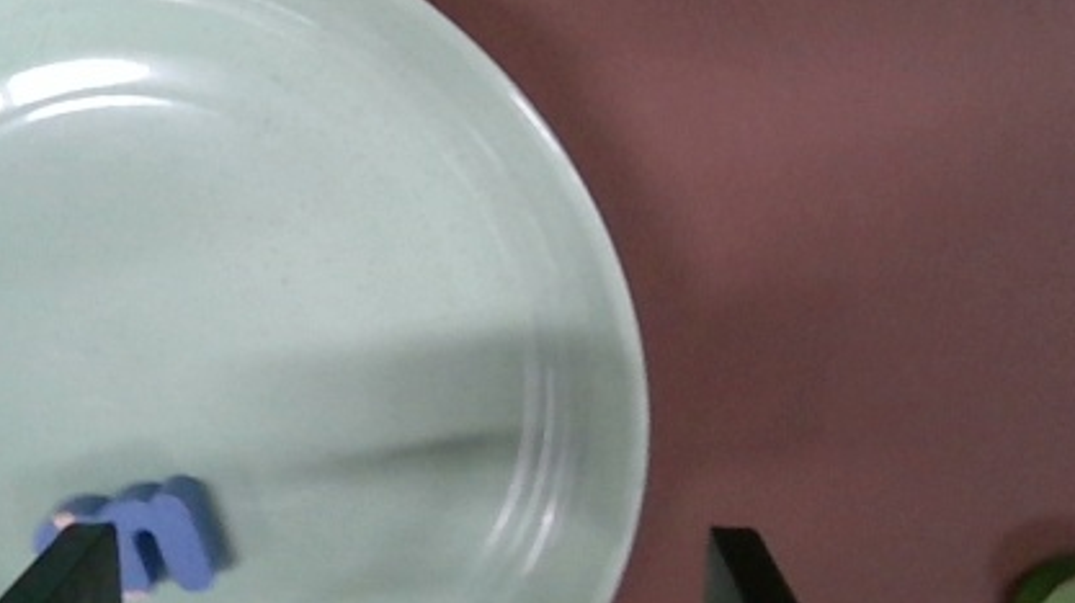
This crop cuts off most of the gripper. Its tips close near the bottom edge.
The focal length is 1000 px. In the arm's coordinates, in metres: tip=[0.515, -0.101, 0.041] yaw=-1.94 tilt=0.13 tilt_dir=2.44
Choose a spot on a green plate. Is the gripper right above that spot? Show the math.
Green plate: at (63, 184)
Where the gripper would land: (434, 462)
Error right in the picture ≈ -0.072 m
Error up in the picture ≈ 0.059 m
Picture right, in the arm's axes = (cos(yaw), sin(yaw)) = (cos(-1.94), sin(-1.94)) = (-0.361, -0.933)
Picture up, in the arm's axes = (-sin(yaw), cos(yaw)) = (0.933, -0.361)
Move = error right · picture right + error up · picture up = -0.072 · (-0.361, -0.933) + 0.059 · (0.933, -0.361) = (0.081, 0.046) m
Goal = tip + move = (0.515, -0.101) + (0.081, 0.046) = (0.596, -0.055) m
Length of the move = √(0.081² + 0.046²) = 0.093 m
Lined up (within 0.02 m)? 0.093 ≥ 0.02, so no
